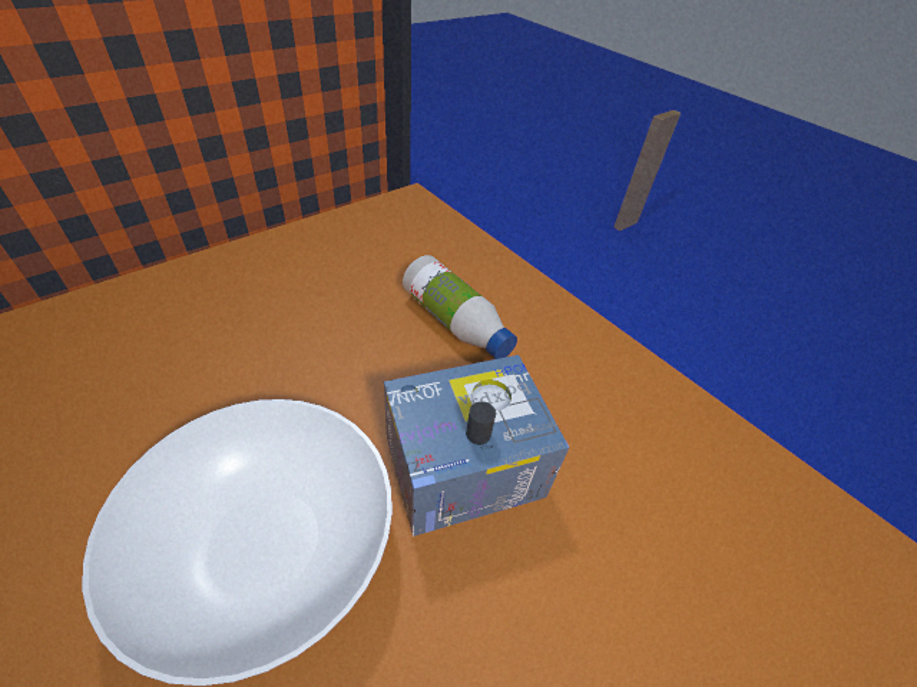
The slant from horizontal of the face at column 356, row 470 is 51°.
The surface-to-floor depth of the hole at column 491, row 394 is 0.6cm.
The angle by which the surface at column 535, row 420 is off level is 0°.
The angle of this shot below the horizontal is 46°.
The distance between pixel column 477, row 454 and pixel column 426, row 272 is 23.7cm.
